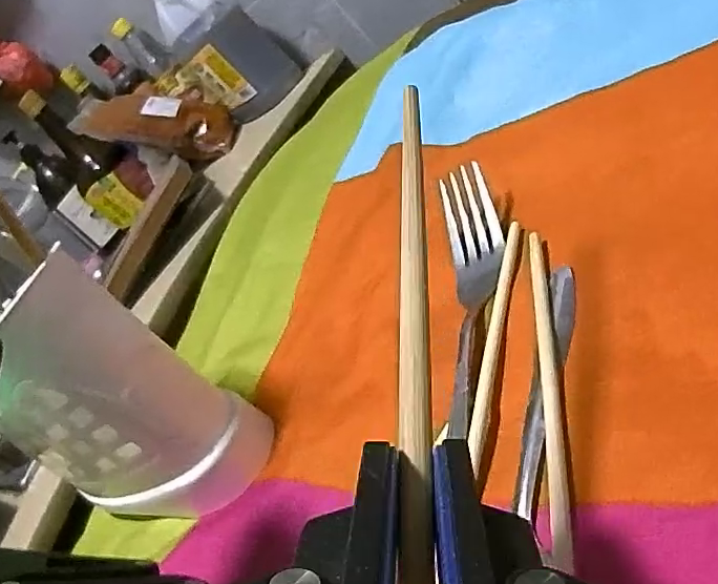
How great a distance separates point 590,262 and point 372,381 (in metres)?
0.099

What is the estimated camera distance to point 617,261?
200 millimetres

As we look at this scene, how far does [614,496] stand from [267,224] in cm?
33.5

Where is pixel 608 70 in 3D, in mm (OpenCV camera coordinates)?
(115, -103, 272)

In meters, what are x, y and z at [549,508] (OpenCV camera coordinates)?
(0.050, 0.057, 0.159)

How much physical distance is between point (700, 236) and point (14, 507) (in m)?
0.565

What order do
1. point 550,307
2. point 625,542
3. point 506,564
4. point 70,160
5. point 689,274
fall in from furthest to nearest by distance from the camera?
point 70,160
point 550,307
point 689,274
point 625,542
point 506,564

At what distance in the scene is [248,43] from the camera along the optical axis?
780mm

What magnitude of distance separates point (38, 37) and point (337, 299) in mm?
970

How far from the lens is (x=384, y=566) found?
86 millimetres

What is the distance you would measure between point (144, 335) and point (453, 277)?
0.439 ft

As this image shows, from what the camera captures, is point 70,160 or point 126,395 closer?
point 126,395

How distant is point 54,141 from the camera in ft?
2.808

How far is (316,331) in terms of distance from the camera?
0.315 m

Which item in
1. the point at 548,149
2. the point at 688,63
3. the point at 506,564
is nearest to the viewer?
the point at 506,564

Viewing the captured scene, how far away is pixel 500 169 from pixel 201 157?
626 mm

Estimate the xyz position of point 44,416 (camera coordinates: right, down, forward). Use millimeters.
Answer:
(-142, 55, 262)

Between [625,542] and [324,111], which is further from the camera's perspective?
[324,111]

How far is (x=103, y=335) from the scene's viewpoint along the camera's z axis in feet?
0.821

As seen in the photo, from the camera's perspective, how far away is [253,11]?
821 millimetres

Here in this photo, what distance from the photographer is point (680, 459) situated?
0.139 m

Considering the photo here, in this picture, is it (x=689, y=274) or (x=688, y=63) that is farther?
(x=688, y=63)

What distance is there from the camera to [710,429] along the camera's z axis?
13.8 cm
